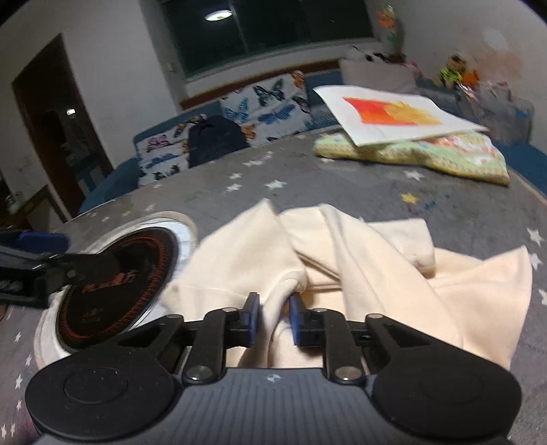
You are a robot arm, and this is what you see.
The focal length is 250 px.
Which object, point (356, 118) or point (412, 343), has more distance to the camera?
Point (356, 118).
I'd like the distance from the camera to point (390, 45). Report lengths in millimeters. No need to be exact.
1705 millimetres.
distance camera point (368, 115)
Report lengths in millimeters. No need to be exact.
363 millimetres.
So how far away from us is point (166, 266) in this picture? Report lengths in millimeters. No need to be exact.
280 millimetres.
